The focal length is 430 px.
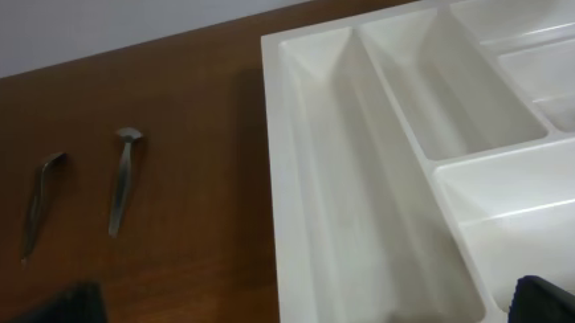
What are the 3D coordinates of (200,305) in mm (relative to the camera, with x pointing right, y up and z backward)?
(-54, -90, -275)

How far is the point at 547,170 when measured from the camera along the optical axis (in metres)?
0.259

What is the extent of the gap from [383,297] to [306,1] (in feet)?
1.530

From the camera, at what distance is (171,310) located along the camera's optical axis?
27.7 centimetres

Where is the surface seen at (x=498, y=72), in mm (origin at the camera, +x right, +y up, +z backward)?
(158, 67, -309)

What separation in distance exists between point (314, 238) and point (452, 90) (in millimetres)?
201

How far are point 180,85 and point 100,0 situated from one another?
20.7cm

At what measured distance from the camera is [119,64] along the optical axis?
569 millimetres

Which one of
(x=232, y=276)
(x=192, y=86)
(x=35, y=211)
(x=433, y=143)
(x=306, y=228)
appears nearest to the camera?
(x=306, y=228)

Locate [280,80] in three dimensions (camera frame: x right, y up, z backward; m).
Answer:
(-0.006, 0.072, -0.377)

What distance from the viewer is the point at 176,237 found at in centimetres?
32.2

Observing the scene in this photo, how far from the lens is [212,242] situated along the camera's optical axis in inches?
12.23

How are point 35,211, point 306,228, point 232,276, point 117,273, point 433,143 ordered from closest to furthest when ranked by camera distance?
point 306,228 < point 232,276 < point 117,273 < point 433,143 < point 35,211

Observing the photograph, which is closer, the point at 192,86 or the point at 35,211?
the point at 35,211

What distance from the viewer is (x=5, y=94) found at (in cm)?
57.9

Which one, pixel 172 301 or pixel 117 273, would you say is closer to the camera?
pixel 172 301

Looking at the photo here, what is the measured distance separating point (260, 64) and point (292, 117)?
167mm

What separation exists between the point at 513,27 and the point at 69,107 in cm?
49.4

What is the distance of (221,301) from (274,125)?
0.437ft

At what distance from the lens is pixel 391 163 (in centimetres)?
32.6

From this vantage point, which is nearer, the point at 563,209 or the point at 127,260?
the point at 563,209

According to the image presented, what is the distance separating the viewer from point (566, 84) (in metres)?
0.338

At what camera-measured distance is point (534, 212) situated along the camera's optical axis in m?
0.275
